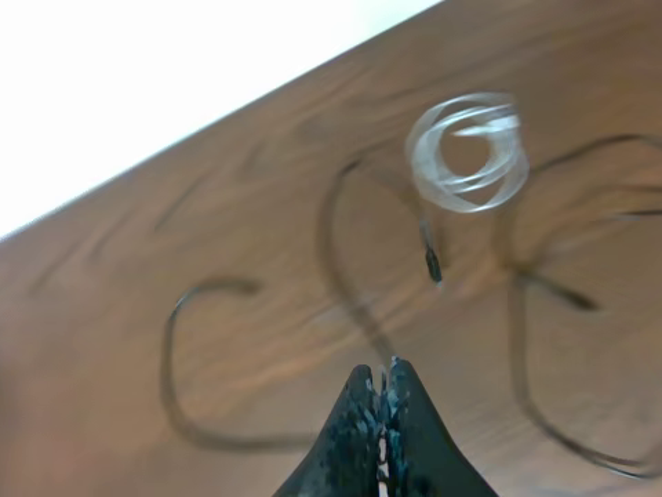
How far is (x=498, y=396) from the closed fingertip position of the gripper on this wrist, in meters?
0.40

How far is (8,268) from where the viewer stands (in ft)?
2.20

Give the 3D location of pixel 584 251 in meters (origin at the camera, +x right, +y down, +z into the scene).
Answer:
(0.266, 0.004, 0.446)

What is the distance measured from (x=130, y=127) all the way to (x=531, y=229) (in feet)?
1.61

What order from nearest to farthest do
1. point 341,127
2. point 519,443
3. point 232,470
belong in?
1. point 519,443
2. point 232,470
3. point 341,127

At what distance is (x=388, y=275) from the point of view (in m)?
0.50

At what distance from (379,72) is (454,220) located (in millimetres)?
220

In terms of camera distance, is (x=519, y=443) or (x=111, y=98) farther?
(x=111, y=98)

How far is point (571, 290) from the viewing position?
44.2 cm

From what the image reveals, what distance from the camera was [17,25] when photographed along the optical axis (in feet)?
1.37

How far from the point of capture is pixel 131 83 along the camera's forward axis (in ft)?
1.68

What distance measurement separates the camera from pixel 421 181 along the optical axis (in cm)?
51.7

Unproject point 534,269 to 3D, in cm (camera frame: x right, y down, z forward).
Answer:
(21.7, 2.3, 45.7)

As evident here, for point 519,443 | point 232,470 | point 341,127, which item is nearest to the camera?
point 519,443

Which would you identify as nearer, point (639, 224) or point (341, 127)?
point (639, 224)

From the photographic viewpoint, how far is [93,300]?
614 millimetres

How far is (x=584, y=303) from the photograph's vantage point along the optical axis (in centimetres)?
43.5

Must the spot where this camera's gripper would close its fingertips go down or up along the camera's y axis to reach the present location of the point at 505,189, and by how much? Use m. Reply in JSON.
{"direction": "up", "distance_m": 0.100}

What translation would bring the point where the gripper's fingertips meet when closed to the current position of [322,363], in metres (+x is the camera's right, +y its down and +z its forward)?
(-0.017, 0.094, 0.408)

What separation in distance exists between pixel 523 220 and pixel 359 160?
0.20 metres

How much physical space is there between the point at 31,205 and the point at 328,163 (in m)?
0.41

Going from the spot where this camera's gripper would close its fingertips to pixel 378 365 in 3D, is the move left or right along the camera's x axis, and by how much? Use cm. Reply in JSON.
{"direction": "right", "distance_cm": 4.4}

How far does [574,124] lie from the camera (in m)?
0.48

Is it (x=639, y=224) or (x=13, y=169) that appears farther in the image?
(x=13, y=169)

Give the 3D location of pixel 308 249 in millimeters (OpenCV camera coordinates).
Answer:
(-25, 1, 540)

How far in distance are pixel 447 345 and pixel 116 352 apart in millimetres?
409

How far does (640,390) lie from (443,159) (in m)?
0.31
